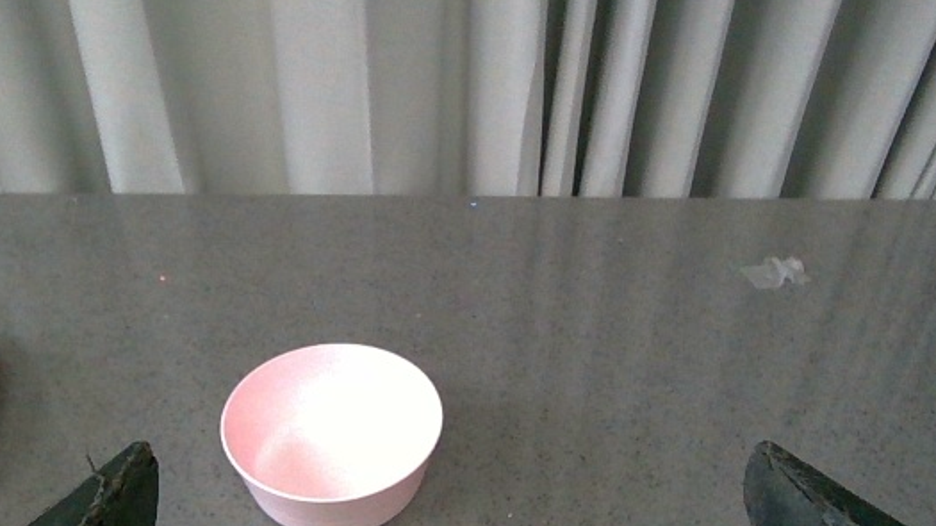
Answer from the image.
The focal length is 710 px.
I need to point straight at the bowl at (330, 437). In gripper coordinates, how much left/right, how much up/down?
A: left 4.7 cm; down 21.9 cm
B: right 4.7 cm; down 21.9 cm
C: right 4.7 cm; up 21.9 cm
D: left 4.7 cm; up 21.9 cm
A
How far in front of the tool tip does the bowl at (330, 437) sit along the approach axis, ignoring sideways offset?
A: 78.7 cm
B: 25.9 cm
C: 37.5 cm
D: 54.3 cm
B
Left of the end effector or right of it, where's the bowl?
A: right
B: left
B
